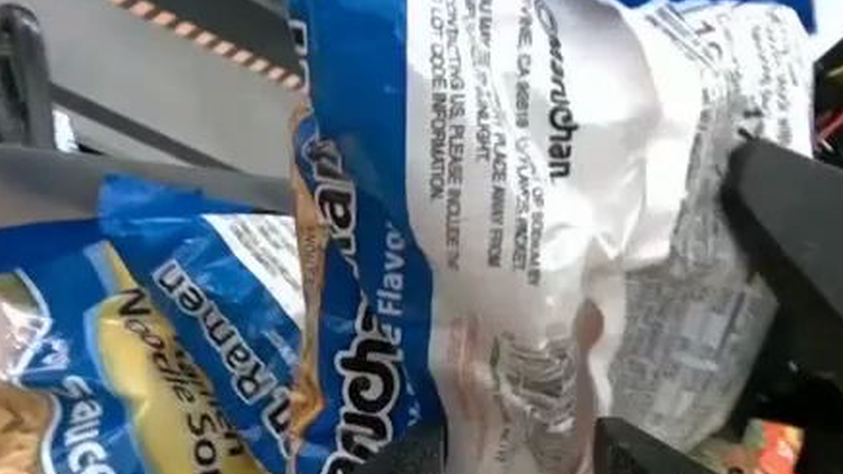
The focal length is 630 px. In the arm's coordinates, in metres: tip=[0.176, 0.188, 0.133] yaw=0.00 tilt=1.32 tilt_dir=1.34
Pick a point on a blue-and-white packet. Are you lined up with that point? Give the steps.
Blue-and-white packet: pixel (550, 268)
Going straight down, the gripper lands at: (517, 441)
Error right in the image ~ -0.020 m, after correcting for the viewing angle (in raw pixels, the point is right of the landing spot)
Error up in the image ~ 0.005 m
Image right, in the arm's axes = (cos(yaw), sin(yaw)) = (cos(0.00), sin(0.00)) = (1.000, 0.000)
Image up, in the arm's axes = (-sin(yaw), cos(yaw)) = (0.000, 1.000)
Move = error right * image right + error up * image up = -0.020 * (1.000, 0.000) + 0.005 * (0.000, 1.000) = (-0.020, 0.005) m
New position = tip + move = (0.176, 0.188) + (-0.020, 0.005) = (0.156, 0.193) m
Length of the move = sqrt((-0.020)**2 + 0.005**2) = 0.021 m
Lined up (within 0.02 m)? 0.021 >= 0.02, so no
